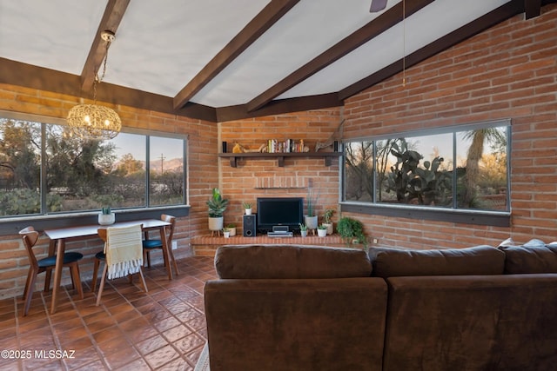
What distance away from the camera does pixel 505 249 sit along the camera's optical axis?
157 cm

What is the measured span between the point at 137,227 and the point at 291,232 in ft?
7.78

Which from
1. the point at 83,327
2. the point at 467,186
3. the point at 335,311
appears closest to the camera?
the point at 335,311

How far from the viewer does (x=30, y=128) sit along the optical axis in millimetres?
2914

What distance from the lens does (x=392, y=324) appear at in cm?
137

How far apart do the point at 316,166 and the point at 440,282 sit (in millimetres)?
3226

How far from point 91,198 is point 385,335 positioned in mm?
3737

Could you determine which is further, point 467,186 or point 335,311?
point 467,186

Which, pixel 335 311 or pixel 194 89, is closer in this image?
pixel 335 311

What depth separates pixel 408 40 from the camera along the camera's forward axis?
319 cm

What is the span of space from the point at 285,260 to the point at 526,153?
315 centimetres

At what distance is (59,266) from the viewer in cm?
249

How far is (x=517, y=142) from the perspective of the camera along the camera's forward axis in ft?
9.44

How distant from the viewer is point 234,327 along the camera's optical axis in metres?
1.36

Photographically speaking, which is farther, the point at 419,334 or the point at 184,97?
the point at 184,97

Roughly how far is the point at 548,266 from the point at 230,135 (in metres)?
4.13

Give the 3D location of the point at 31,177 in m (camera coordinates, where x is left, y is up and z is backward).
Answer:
(2.85, 0.09, -2.94)

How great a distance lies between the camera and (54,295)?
8.02 feet

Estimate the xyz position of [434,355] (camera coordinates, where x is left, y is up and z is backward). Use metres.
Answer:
(-0.86, -0.93, -1.39)

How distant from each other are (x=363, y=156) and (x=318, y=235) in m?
1.51

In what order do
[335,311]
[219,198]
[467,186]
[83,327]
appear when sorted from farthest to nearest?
[219,198], [467,186], [83,327], [335,311]

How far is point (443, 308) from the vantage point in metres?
1.36

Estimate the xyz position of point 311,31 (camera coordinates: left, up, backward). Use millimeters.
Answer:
(-350, 1652, -2727)
